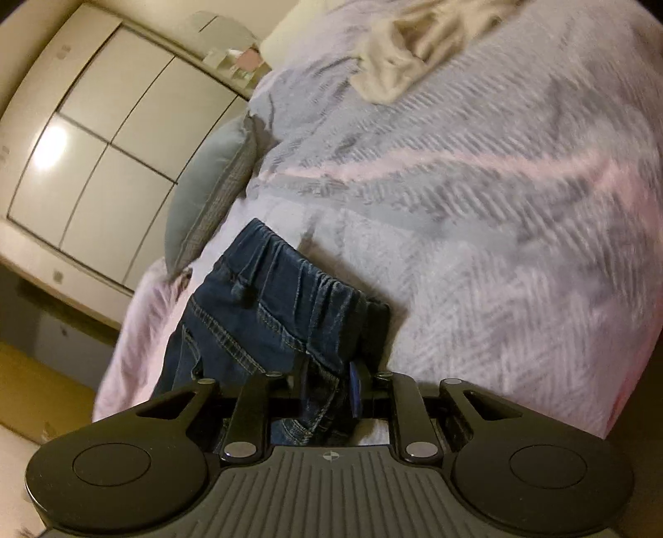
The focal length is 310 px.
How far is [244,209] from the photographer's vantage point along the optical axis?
55.0 centimetres

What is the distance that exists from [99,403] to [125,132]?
1854 mm

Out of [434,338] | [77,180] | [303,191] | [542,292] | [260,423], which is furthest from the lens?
[77,180]

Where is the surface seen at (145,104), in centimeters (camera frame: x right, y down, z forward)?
(-129.7, -126.9, 162.0)

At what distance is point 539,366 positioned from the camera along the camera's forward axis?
0.086 meters

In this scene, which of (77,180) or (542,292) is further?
(77,180)

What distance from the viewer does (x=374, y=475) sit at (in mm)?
49

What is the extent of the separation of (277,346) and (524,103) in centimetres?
19.7

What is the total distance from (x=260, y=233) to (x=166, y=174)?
6.840 ft

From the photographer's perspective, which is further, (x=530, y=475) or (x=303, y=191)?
(x=303, y=191)

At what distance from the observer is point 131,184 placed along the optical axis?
1.749 m

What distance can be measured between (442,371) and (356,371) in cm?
3.5

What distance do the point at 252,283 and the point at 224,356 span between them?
0.055 m

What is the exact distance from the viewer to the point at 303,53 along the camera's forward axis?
54.7cm

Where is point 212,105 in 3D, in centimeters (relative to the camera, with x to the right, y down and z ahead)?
(-83.5, -128.3, 183.2)

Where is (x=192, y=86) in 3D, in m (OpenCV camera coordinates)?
(-0.983, -1.422, 1.722)

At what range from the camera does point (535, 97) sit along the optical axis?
11.0cm

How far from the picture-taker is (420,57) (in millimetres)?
214

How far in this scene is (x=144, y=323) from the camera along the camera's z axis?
710 mm

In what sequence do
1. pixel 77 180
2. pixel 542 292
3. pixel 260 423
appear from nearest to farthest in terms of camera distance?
pixel 260 423, pixel 542 292, pixel 77 180

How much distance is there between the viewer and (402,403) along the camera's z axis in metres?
0.075

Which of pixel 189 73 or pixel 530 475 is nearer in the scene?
pixel 530 475

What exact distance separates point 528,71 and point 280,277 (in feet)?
0.645
